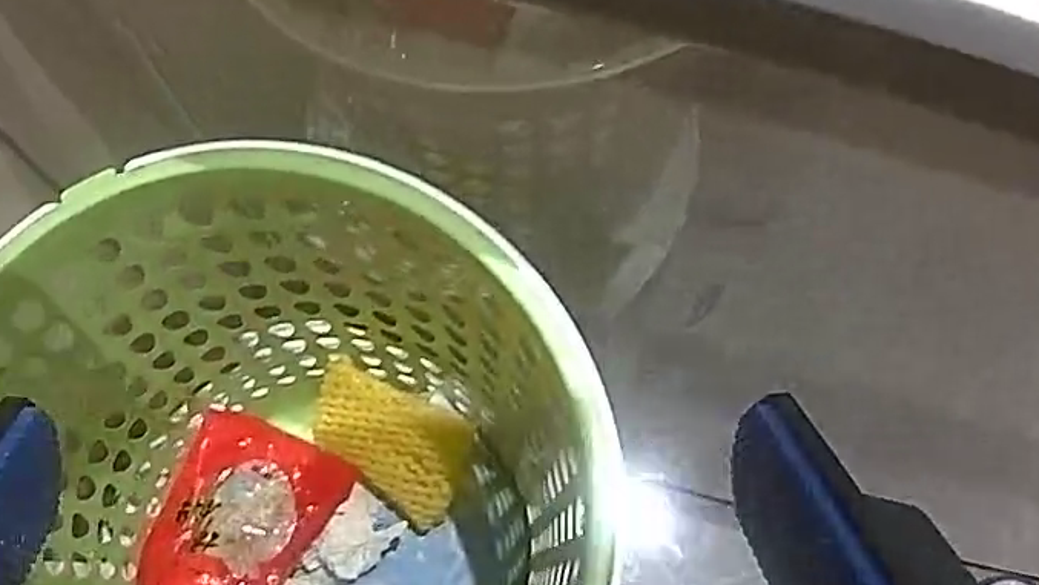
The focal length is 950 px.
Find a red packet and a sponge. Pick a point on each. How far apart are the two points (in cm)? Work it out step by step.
Red packet: at (255, 492), depth ≈ 49.6 cm
Sponge: at (409, 444), depth ≈ 49.9 cm
Gap across the image ≈ 8.9 cm
Depth gap = 49.9 − 49.6 = 0.3 cm
Distance = √(gap across the image² + depth gap²) = √(8.9² + 0.3²) = 8.9 cm
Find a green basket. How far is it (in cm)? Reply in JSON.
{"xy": [178, 284], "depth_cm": 40.8}
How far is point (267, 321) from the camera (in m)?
0.46
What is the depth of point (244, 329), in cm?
46.2
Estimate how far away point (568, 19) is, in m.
0.23
